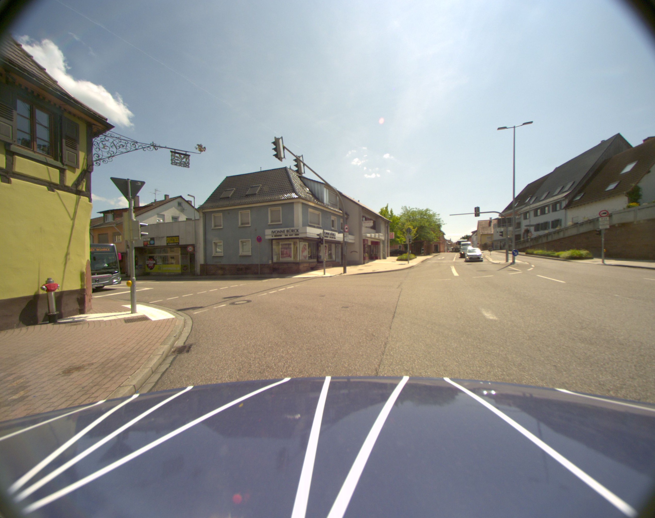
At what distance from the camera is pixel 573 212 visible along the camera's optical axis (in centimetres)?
3474

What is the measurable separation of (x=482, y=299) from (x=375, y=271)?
1156cm

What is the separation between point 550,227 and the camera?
39827 mm

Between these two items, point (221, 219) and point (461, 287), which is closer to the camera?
point (461, 287)

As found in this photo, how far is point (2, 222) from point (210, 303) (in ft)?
18.3

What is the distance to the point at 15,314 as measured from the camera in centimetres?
568

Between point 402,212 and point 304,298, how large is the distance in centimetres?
4634

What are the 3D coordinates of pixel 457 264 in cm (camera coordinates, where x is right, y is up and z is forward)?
(1312, -32, 2348)

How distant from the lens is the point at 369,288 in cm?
1117

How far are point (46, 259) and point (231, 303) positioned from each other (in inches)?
203

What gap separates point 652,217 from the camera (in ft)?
61.8

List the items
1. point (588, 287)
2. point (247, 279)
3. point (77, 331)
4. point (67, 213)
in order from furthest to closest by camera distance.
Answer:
point (247, 279), point (588, 287), point (67, 213), point (77, 331)

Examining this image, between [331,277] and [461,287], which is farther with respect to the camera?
[331,277]

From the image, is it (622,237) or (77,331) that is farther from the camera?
(622,237)

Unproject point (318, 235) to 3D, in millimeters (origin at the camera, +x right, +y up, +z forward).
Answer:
(-908, 2299, 20127)

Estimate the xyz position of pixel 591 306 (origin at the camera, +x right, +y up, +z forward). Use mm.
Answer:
(7237, -1231, 6326)

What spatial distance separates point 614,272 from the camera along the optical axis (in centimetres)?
1429

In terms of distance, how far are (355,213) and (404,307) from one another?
2171 centimetres

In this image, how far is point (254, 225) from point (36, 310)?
51.3 ft

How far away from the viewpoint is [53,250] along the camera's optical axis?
6528 millimetres

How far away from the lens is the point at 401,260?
99.7 feet

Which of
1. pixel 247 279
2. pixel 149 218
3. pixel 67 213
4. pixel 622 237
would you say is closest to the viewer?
pixel 67 213

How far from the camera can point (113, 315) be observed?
768 centimetres
